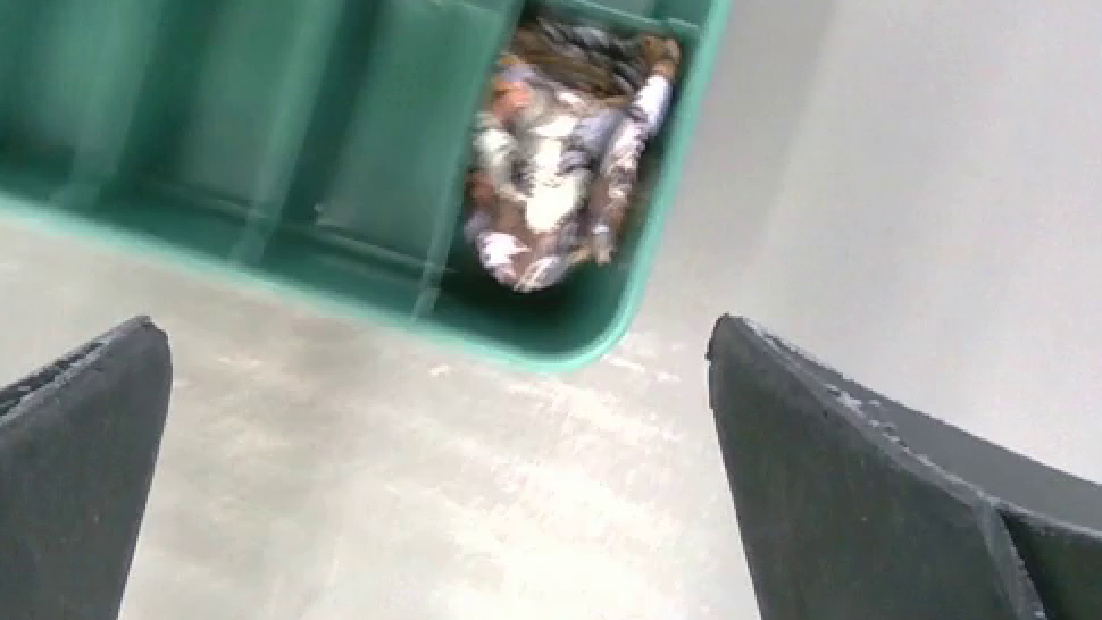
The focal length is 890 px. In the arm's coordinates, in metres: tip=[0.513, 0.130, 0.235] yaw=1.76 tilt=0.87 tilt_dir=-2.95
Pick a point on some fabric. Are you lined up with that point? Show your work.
Fabric: pixel (571, 112)
Where the gripper would land if it went straight down: (449, 266)
Error right in the picture ≈ 0.036 m
Error up in the picture ≈ 0.051 m
Picture right, in the arm's axes = (cos(yaw), sin(yaw)) = (cos(1.76), sin(1.76)) = (-0.188, 0.982)
Picture up, in the arm's axes = (-sin(yaw), cos(yaw)) = (-0.982, -0.188)
Move = error right × picture right + error up × picture up = 0.036 × (-0.188, 0.982) + 0.051 × (-0.982, -0.188) = (-0.057, 0.026) m
Target = tip + move = (0.513, 0.130) + (-0.057, 0.026) = (0.456, 0.156) m
Length of the move = √((-0.057)² + 0.026²) = 0.063 m
Lined up (within 0.02 m)? 0.063 ≥ 0.02, so no
